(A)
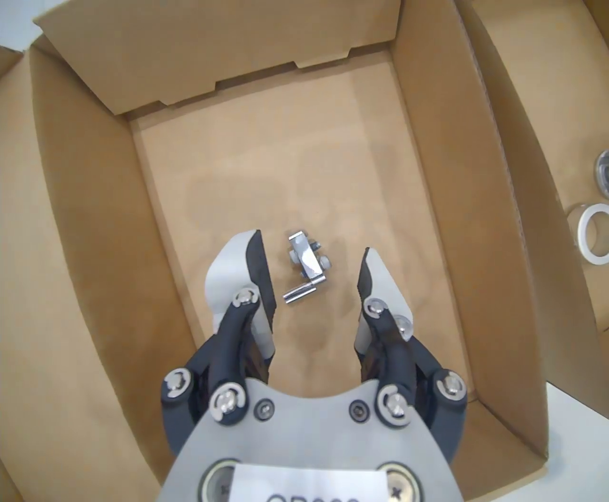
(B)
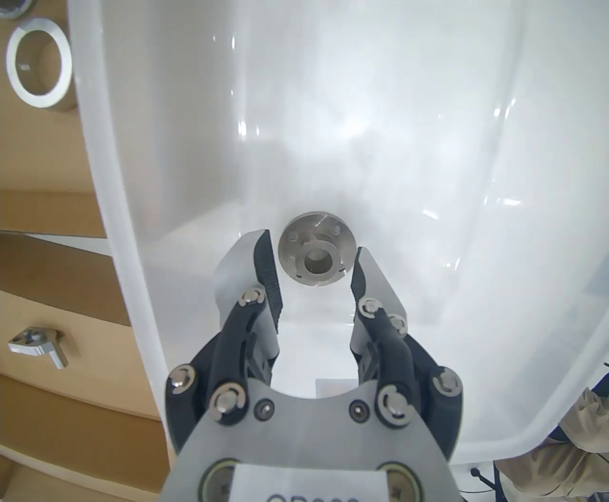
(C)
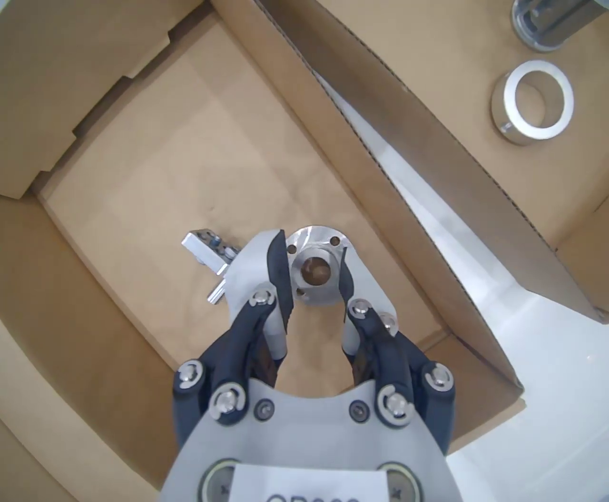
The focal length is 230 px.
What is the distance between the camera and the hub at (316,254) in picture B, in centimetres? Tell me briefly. 15.4 cm from the camera.
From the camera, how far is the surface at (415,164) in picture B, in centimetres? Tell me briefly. Around 14.2 cm.
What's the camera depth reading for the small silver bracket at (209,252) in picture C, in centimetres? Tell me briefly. It's about 13.8 cm away.
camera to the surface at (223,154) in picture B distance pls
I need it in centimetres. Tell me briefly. 13.7 cm.
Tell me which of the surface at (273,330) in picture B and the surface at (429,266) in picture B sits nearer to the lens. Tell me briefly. The surface at (273,330) in picture B sits closer.
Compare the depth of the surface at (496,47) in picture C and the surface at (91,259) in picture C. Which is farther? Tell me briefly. The surface at (91,259) in picture C.
